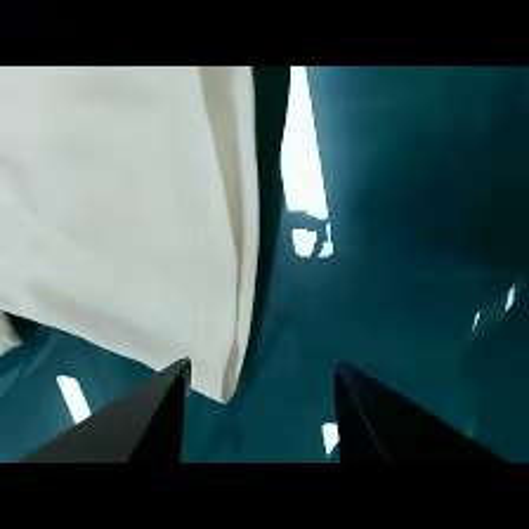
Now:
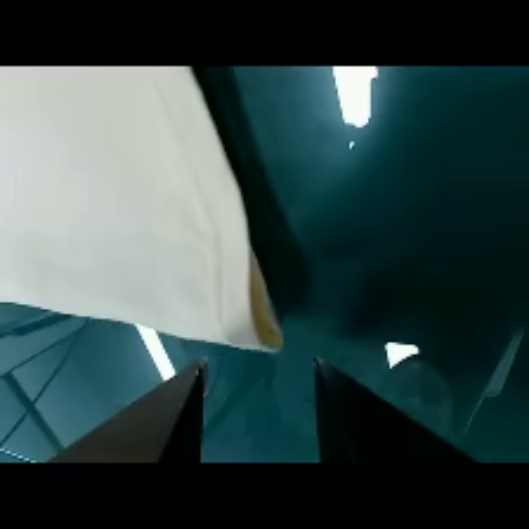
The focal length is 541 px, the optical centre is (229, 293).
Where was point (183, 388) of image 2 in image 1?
on the gripper
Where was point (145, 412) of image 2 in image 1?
on the gripper
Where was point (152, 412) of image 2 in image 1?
on the gripper
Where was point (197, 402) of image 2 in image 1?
on the gripper
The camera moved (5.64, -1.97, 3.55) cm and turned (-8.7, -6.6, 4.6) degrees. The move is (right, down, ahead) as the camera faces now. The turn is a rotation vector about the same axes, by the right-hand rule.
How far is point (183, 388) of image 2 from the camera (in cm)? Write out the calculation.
Same point in image 1: it moves with the camera, so can't triangulate
Depth by eye: about 14.0 cm
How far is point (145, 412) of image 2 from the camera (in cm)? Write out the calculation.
Same point in image 1: it moves with the camera, so can't triangulate
Depth by eye: about 12.5 cm
